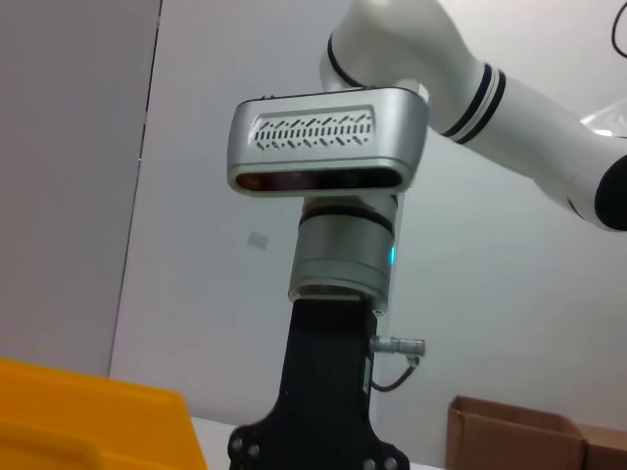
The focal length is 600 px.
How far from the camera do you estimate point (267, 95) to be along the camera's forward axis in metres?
0.879

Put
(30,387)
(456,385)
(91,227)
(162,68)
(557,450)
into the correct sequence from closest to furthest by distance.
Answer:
1. (30,387)
2. (91,227)
3. (162,68)
4. (557,450)
5. (456,385)

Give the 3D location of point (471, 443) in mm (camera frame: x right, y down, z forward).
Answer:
(635, 793, 2323)

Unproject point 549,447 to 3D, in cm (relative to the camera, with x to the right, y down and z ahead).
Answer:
(90.0, 78.3, 224.2)

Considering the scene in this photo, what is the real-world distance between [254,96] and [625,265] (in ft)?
6.955

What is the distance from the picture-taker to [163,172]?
0.898 meters

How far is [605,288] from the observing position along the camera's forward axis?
2471 mm

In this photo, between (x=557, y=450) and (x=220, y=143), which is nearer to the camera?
(x=220, y=143)

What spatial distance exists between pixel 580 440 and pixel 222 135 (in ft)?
6.537

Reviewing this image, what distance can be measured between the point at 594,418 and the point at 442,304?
757 mm

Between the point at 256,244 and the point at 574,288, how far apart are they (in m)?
2.005

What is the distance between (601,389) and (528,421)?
325mm

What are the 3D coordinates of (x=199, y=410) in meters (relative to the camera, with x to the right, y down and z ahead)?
(-0.156, 0.252, 0.872)

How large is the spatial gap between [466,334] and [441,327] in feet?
0.355

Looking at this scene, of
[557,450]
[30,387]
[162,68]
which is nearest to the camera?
[30,387]

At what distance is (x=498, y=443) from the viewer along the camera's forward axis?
2292 millimetres

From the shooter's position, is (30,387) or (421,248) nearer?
(30,387)

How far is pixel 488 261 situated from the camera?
2.515 m

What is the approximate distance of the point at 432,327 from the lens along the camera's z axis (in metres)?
2.558

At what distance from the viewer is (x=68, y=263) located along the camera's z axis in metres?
0.758

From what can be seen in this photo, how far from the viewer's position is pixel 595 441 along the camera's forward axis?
7.660 feet

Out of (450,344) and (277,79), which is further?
(450,344)

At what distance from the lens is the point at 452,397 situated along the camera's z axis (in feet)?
8.339
